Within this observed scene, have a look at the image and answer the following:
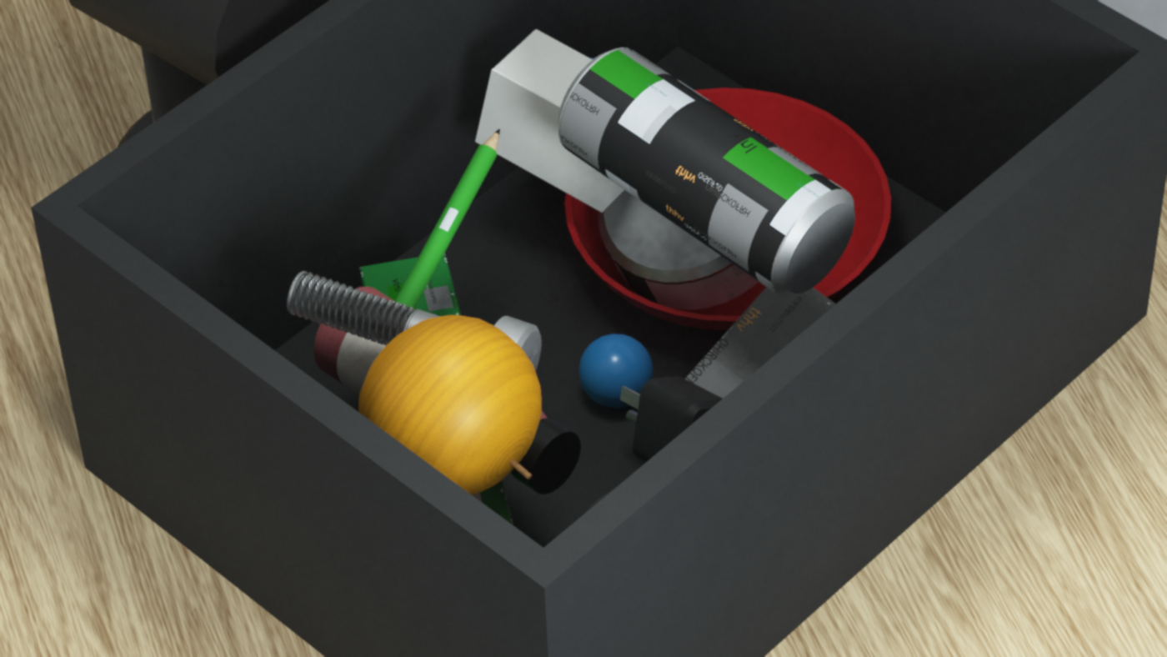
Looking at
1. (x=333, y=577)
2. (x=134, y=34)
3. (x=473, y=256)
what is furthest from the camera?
(x=473, y=256)

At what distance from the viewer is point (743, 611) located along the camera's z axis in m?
1.439

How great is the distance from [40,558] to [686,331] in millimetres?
318

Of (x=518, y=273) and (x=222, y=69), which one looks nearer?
(x=222, y=69)

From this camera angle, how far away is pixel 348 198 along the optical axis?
1.584m

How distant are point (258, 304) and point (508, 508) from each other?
17.6 centimetres

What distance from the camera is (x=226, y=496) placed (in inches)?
57.56

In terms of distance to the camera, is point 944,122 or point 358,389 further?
point 944,122

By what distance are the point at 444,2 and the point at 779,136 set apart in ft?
0.637

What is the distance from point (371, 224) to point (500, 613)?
1.072 feet

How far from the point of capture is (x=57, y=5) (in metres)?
1.773

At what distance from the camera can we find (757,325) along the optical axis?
154.7cm

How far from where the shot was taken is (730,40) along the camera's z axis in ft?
5.575

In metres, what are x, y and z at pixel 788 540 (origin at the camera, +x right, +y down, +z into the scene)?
(0.086, 0.089, 1.436)

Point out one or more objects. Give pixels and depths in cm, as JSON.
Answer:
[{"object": "ball", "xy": [614, 368], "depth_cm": 154.9}, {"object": "pen", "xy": [448, 223], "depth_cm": 150.2}]

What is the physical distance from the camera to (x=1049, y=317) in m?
1.522

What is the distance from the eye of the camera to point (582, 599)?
132.0cm

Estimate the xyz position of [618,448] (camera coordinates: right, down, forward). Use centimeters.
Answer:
(1.6, 5.5, 155.6)
